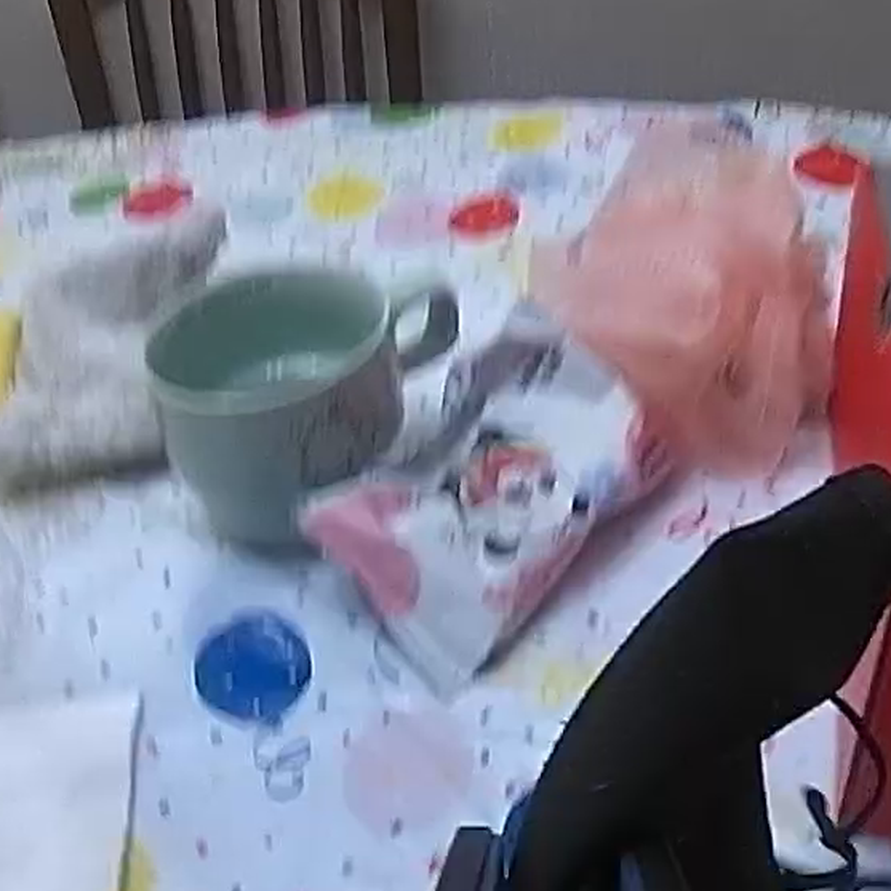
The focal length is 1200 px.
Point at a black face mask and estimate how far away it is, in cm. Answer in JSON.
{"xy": [719, 640], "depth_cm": 13.3}
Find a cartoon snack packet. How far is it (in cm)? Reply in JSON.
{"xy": [511, 512], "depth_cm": 36.7}
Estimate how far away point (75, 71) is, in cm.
119.3
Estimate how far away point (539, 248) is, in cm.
53.8
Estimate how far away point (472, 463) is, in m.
0.38
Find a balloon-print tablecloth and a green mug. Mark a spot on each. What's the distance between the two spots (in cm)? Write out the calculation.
Balloon-print tablecloth: pixel (335, 768), depth ~ 33.6 cm
Green mug: pixel (287, 400), depth ~ 34.8 cm
Gap across the image ~ 10.9 cm
Depth gap = 34.8 - 33.6 = 1.2 cm
Distance = sqrt(gap across the image**2 + depth gap**2) = sqrt(10.9**2 + 1.2**2) = 11.0 cm
